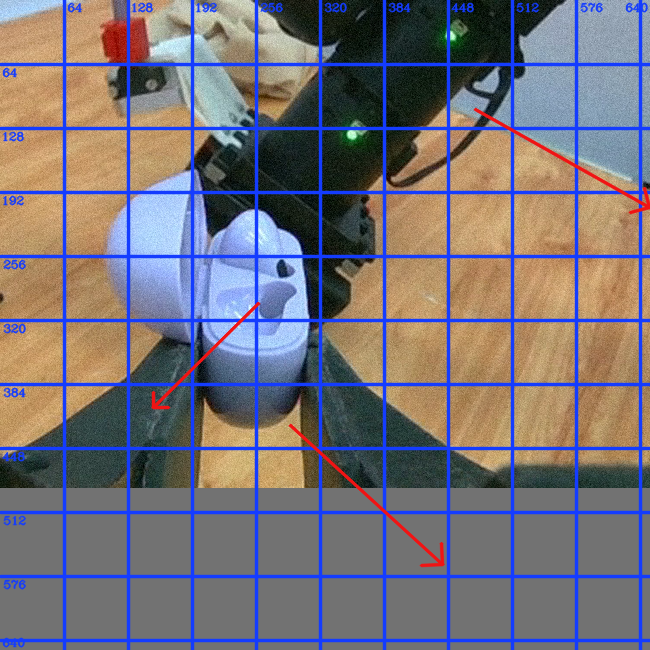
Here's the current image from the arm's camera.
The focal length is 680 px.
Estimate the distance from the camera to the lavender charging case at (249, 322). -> 127 millimeters
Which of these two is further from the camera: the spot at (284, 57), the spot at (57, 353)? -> the spot at (284, 57)
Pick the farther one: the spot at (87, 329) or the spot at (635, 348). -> the spot at (635, 348)
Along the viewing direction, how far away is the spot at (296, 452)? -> 346 millimeters
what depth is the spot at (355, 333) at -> 425 millimeters
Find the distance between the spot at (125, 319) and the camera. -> 393 millimeters
